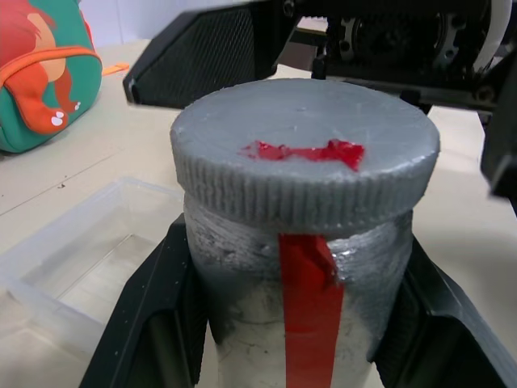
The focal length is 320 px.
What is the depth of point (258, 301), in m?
0.058
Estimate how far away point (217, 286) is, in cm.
6.2
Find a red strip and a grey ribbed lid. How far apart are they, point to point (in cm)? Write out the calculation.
Red strip: pixel (349, 153), depth ≈ 5.3 cm
Grey ribbed lid: pixel (232, 109), depth ≈ 6.4 cm
Difference across the image ≈ 2.3 cm
Depth difference = 6.4 - 5.3 = 1.1 cm
Straight-line distance = √(difference across the image² + depth difference²) = √(2.3² + 1.1²) = 2.5 cm
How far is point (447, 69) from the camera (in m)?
0.105
